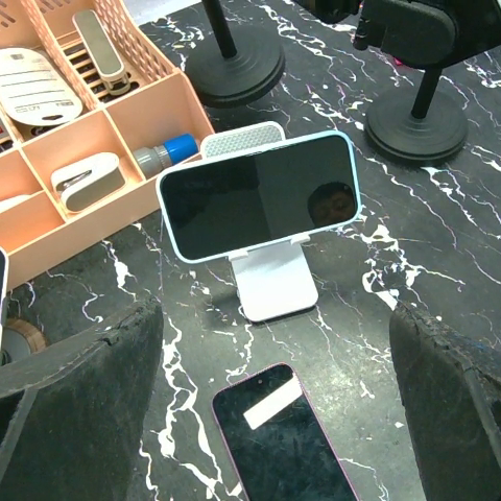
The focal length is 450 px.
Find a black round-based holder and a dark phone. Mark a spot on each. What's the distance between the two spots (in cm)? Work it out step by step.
Black round-based holder: at (421, 127), depth ≈ 48.1 cm
Dark phone: at (281, 439), depth ≈ 33.9 cm
Gap in the image plane ≈ 31.3 cm
Depth gap = 48.1 − 33.9 = 14.2 cm
Distance = √(gap in the image plane² + depth gap²) = √(31.3² + 14.2²) = 34.4 cm
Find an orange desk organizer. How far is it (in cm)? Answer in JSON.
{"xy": [109, 204], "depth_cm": 41.7}
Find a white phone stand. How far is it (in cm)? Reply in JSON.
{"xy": [276, 291], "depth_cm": 39.8}
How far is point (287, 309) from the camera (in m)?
0.390
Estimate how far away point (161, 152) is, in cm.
46.0
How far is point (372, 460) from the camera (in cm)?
33.4
